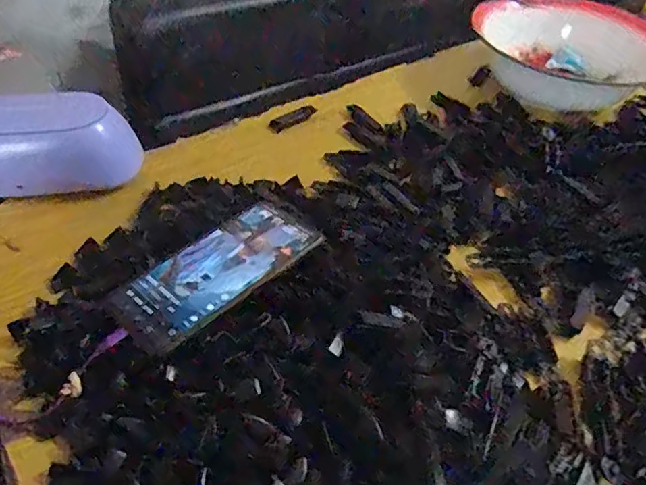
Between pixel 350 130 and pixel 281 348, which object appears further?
pixel 350 130

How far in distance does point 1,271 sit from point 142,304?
6.04 inches

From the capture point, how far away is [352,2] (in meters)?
1.191

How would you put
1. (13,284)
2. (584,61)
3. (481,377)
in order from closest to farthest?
(481,377) < (13,284) < (584,61)

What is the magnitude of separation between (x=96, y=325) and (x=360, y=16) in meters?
1.055

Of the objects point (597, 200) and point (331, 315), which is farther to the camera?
point (597, 200)

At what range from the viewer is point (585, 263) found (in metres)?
0.485

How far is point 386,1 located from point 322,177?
85.8cm

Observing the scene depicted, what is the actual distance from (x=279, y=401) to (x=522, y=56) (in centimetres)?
66.3

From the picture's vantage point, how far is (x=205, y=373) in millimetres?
348

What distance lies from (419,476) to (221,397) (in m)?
0.128

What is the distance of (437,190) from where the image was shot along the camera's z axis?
547 millimetres

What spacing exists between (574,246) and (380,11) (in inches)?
36.86

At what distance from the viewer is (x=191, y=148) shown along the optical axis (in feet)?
1.850

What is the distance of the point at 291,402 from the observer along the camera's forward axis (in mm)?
341

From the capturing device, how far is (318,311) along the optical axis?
0.386m

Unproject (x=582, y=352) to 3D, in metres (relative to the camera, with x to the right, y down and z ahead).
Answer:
(0.200, 0.085, 0.428)

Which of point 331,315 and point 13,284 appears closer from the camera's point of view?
point 331,315

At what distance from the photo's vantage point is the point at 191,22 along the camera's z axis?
3.246 ft

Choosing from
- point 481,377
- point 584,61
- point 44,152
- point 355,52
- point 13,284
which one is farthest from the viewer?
point 355,52

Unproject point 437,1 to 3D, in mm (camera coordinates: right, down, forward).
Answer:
(283, -596, 1346)

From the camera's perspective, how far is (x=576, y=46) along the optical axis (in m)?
0.780

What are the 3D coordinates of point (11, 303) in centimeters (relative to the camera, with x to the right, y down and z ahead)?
(-25.1, 4.9, 41.4)
